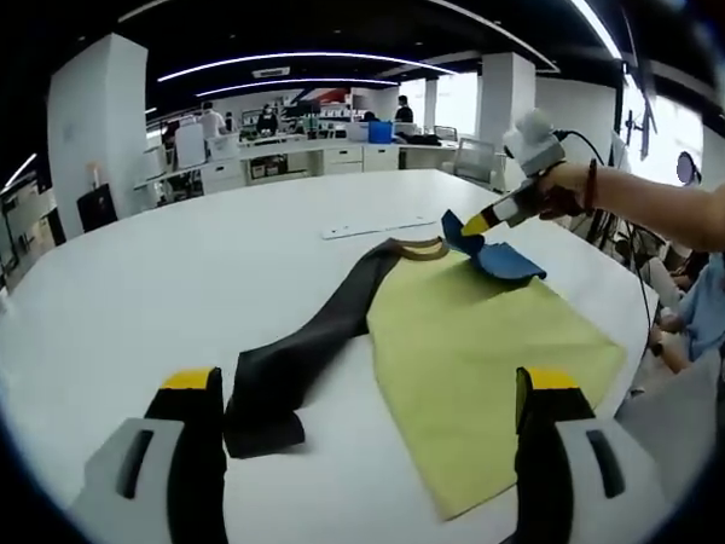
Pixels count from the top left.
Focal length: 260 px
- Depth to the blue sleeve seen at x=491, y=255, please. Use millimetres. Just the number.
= 466
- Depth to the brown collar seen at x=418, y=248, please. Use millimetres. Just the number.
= 480
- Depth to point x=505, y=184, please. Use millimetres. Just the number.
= 3747
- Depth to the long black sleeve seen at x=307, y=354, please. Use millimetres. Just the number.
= 244
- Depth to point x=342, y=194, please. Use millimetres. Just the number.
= 813
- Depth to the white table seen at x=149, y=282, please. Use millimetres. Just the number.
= 400
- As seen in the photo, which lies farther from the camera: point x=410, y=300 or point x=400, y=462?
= point x=410, y=300
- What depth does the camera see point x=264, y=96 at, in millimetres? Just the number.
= 4942
